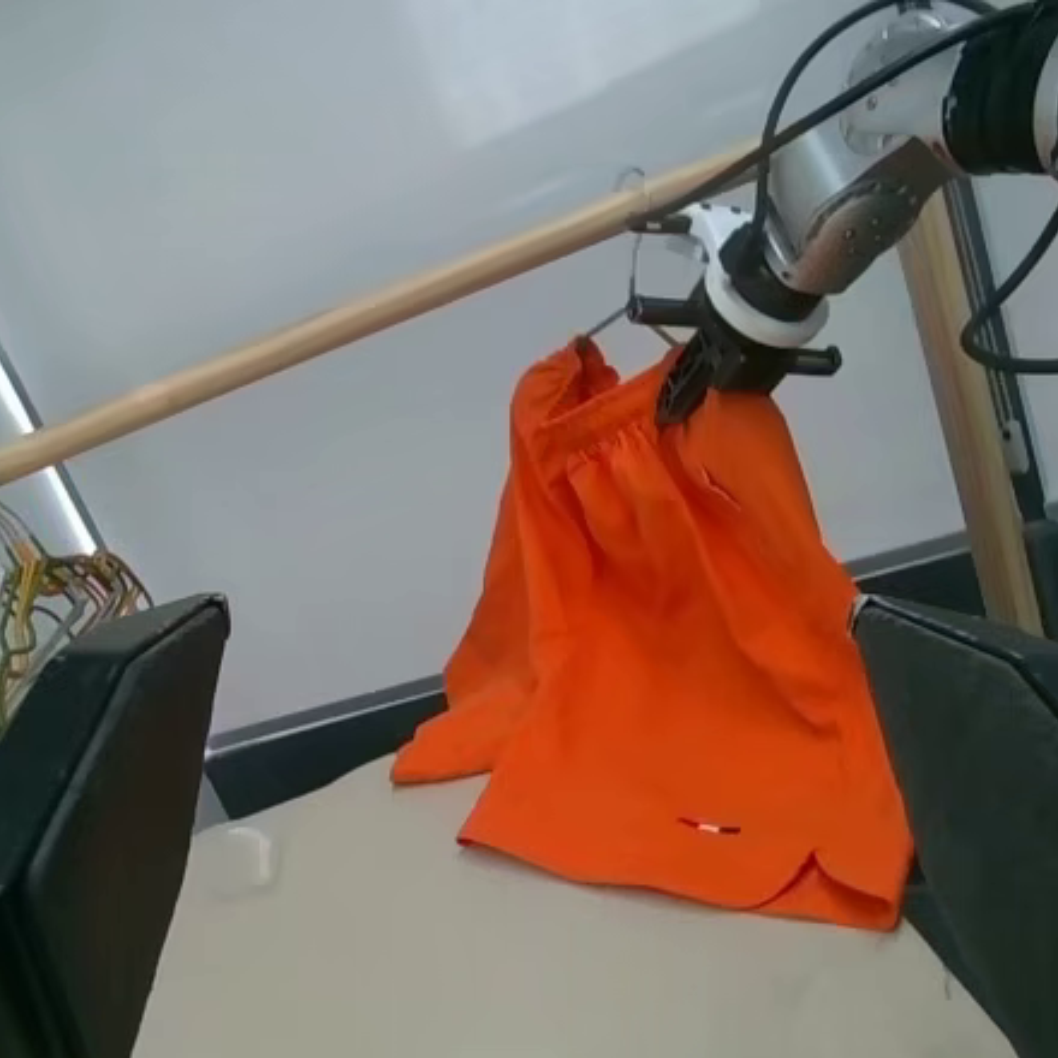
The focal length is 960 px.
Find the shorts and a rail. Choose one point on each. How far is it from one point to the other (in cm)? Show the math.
Shorts: at (669, 652), depth ≈ 60.8 cm
Rail: at (381, 318), depth ≈ 67.5 cm
Gap in the image plane ≈ 29.9 cm
Depth gap = 67.5 − 60.8 = 6.7 cm
Total distance = √(gap in the image plane² + depth gap²) = √(29.9² + 6.7²) = 30.6 cm
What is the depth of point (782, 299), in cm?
46.4
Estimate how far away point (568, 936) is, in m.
0.457
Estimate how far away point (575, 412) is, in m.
0.612
